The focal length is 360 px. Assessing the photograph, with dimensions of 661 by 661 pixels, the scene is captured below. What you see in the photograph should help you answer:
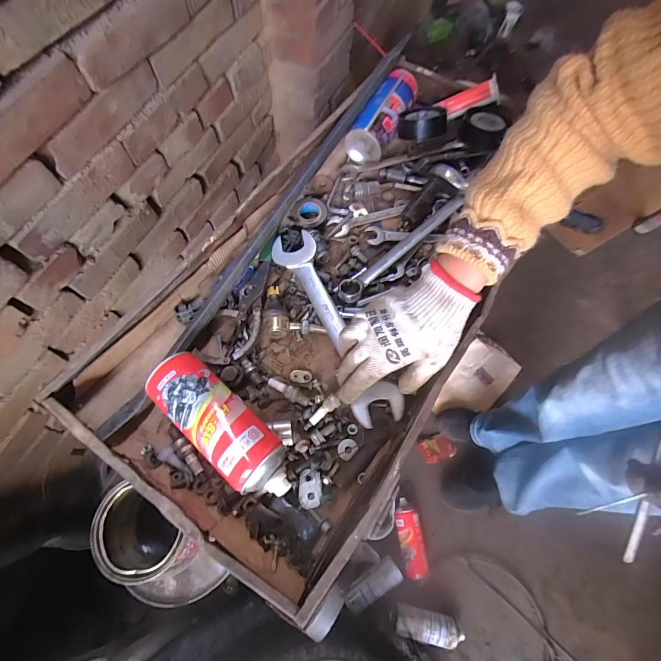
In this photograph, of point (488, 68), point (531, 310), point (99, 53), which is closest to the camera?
point (99, 53)

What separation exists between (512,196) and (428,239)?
0.220 m

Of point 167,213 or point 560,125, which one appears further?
point 167,213

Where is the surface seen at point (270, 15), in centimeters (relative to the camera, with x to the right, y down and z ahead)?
(-12.0, -63.4, 72.0)

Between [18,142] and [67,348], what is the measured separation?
36.1cm

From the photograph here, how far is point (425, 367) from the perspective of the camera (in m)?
0.382

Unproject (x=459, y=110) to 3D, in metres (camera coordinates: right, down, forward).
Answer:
(0.208, -0.355, 0.578)

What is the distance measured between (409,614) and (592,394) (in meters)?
0.717

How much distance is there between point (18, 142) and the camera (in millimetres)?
447

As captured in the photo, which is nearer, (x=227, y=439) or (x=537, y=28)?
(x=227, y=439)

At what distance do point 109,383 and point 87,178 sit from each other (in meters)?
0.333

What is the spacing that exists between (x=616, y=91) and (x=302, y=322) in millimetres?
368

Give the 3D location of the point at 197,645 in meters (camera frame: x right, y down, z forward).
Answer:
(-0.258, 0.610, 0.694)

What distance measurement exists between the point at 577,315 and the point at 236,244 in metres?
1.284

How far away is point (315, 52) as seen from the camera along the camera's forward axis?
0.855 metres

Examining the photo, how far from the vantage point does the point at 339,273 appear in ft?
1.680

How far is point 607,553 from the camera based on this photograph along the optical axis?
38.23 inches

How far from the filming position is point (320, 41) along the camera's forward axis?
828 mm

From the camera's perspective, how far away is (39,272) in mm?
547

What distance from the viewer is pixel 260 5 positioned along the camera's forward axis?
27.53 inches

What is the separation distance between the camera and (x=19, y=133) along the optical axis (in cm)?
44.3

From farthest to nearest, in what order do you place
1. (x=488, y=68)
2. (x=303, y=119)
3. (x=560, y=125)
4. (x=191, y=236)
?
(x=488, y=68)
(x=303, y=119)
(x=191, y=236)
(x=560, y=125)

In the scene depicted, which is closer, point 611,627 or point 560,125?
point 560,125
